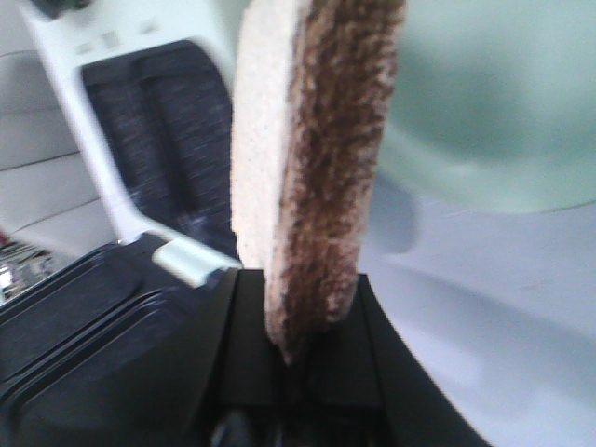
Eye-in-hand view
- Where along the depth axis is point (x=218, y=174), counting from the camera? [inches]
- About 10.7 in
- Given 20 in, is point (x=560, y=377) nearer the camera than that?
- Yep
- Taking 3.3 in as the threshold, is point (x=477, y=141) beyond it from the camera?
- Yep
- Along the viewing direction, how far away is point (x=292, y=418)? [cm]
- About 8.0 cm
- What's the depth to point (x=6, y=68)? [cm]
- About 92.9 cm
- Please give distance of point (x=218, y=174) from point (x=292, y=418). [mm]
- About 205 mm
